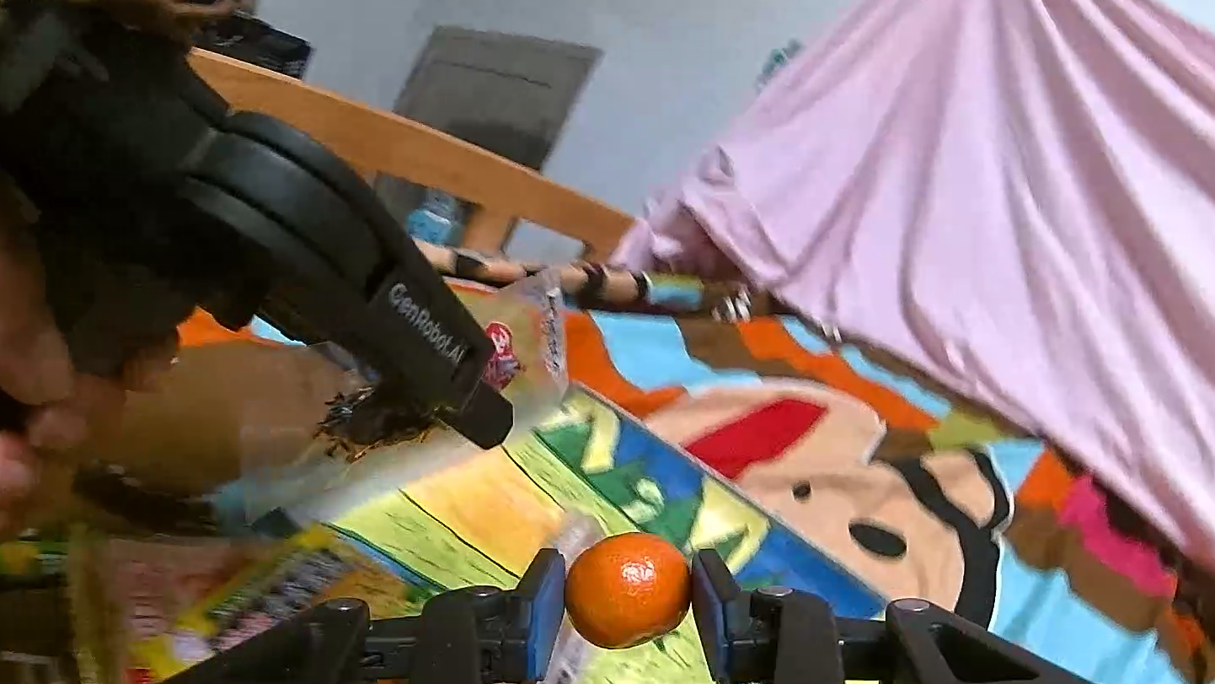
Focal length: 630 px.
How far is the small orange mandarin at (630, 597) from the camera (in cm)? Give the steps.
Actual span ≈ 2.6 cm
Opposite edges: (615, 536), (642, 645)
Apparent span = √((642 - 615)² + (645 - 536)²) = 112 px
Distance from the camera = focal length × actual span / apparent span = 630 × 2.6 / 112 = 14.6 cm
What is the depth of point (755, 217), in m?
0.76
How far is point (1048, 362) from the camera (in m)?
0.55
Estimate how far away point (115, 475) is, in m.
0.20
